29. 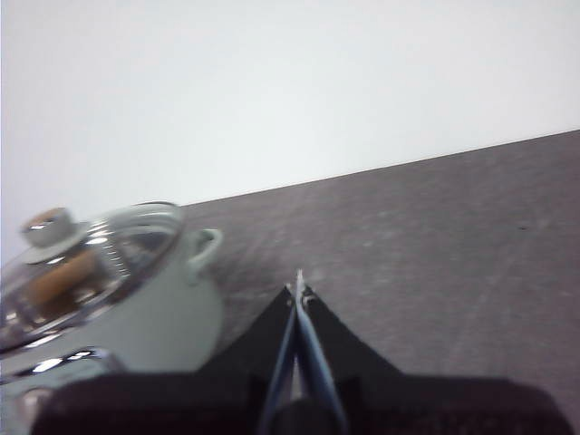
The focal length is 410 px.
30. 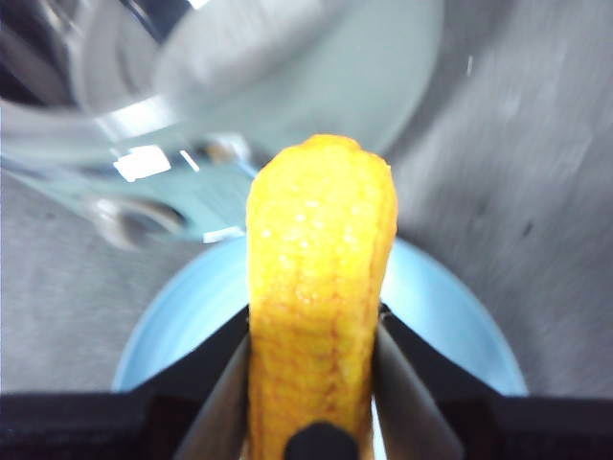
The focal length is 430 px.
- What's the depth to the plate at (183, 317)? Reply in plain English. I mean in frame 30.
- 243 millimeters.
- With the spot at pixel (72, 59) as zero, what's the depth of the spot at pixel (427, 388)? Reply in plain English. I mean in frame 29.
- I'd say -741 millimeters.
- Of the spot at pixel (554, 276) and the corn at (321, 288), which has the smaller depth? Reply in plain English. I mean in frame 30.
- The corn at (321, 288) is closer.
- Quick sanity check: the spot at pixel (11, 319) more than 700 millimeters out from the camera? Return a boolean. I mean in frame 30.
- false
